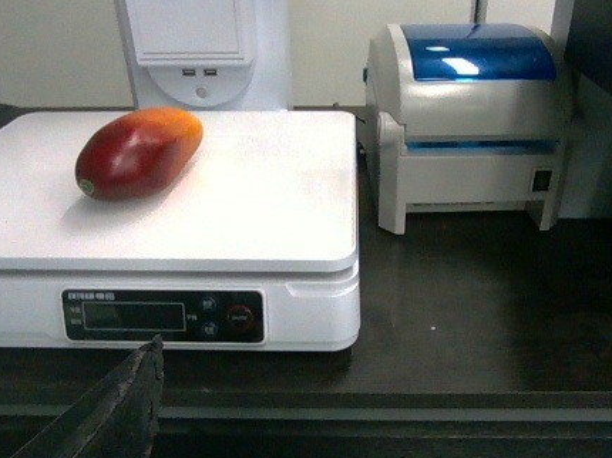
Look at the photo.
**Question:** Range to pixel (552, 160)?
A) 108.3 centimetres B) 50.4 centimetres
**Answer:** B

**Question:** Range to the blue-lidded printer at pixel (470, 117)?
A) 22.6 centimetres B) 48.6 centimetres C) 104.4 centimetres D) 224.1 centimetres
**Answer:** B

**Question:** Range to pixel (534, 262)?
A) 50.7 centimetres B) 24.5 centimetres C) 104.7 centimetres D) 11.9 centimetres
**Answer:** A

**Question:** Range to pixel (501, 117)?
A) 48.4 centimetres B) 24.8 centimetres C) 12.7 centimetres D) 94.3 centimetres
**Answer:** A

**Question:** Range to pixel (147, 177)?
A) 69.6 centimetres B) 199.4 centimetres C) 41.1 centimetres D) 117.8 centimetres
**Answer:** C

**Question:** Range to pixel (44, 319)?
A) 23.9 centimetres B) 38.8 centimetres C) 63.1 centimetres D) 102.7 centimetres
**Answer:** B

